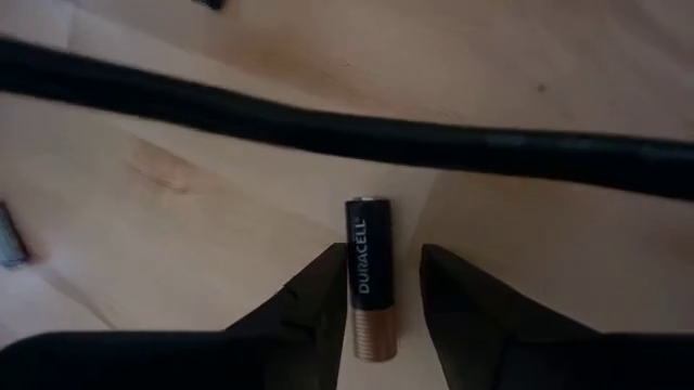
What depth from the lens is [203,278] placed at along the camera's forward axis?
11.5 centimetres

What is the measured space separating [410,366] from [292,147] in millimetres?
67

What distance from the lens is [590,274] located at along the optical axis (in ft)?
0.246

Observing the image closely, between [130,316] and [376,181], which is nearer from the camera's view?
[376,181]

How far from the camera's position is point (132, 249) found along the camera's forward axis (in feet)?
0.412

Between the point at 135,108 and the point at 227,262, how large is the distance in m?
0.063

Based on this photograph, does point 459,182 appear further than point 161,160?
No

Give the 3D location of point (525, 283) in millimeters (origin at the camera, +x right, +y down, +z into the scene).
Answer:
(40, 19, 80)

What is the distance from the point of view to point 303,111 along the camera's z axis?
96 mm

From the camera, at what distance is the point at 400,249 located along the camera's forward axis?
90 millimetres

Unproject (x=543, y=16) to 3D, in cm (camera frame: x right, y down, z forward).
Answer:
(4.1, -3.9, 7.4)

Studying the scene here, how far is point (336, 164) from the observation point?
0.094 meters

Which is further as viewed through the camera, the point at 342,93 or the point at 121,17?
the point at 121,17

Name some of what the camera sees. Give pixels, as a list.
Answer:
- black cable (324,122)

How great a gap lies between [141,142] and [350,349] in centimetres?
9.7

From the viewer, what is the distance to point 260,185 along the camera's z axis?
0.103 metres

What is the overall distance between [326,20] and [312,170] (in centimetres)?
4.0

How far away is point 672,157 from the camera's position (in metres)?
0.068
